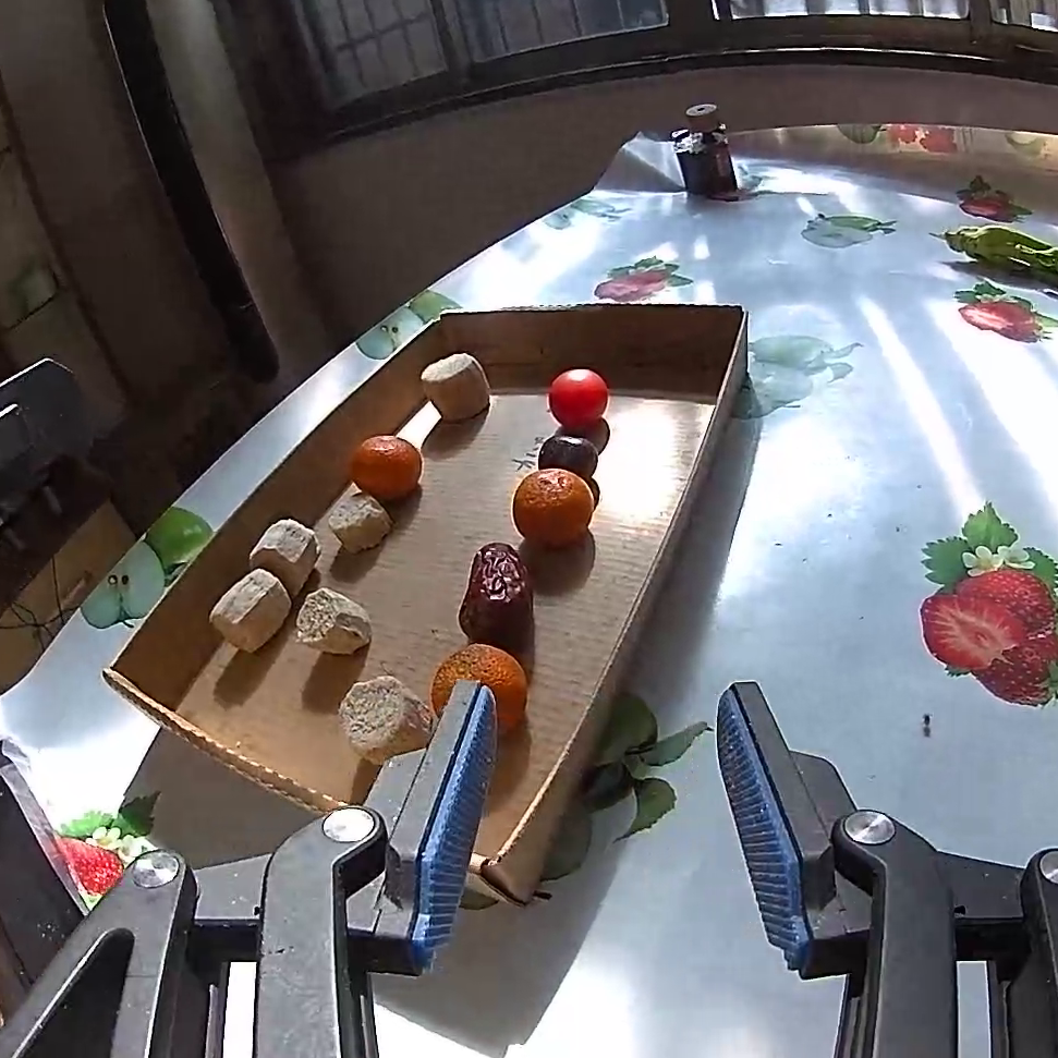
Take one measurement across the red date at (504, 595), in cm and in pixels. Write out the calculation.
Physical span ≈ 2.3 cm
Endpoints: (467, 586), (532, 603)
Span in pixels = √((532 - 467)² + (603 - 586)²) = 67 px
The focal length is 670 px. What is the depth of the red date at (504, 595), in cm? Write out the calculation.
Depth = focal length · physical span / span in pixels = 670 · 2.3 / 67 = 23.0 cm
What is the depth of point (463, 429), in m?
0.359
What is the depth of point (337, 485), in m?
0.343
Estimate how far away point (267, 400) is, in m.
1.821
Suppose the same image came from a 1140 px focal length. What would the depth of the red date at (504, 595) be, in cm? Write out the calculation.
Depth = focal length · physical span / span in pixels = 1140 · 2.3 / 67 = 39.1 cm
